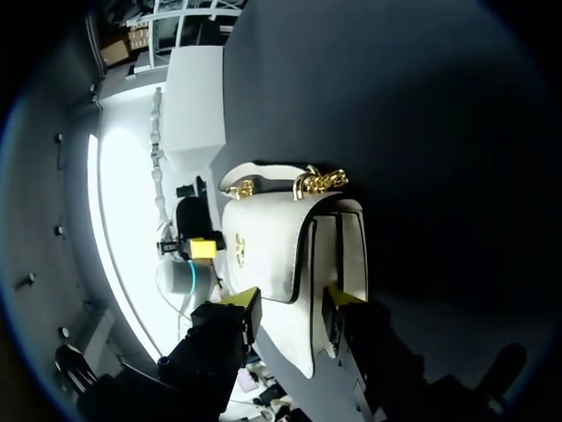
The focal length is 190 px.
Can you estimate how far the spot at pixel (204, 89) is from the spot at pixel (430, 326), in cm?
~53.5 cm
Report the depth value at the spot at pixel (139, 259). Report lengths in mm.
~1782 mm
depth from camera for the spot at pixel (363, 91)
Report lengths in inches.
~3.6 in
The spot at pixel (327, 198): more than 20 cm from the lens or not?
no
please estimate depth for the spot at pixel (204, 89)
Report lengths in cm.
~32.6 cm
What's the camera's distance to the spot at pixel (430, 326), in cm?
~7.7 cm
